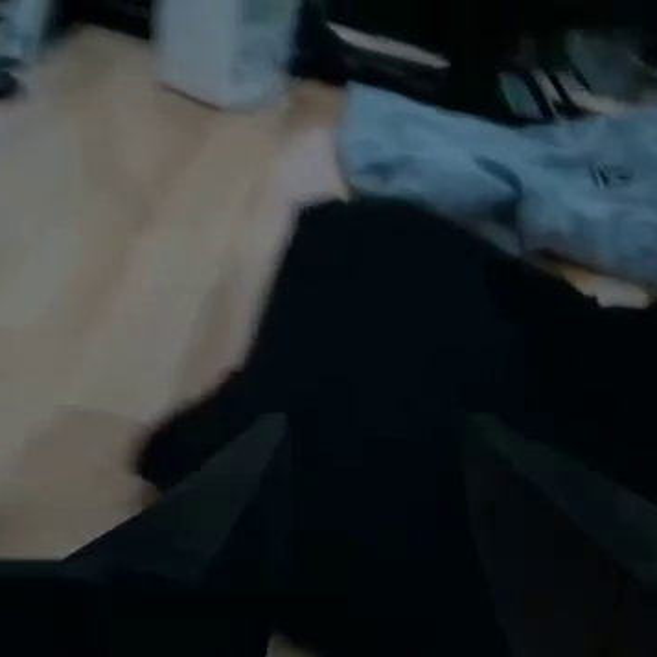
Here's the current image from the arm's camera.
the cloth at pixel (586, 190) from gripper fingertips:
40.8cm
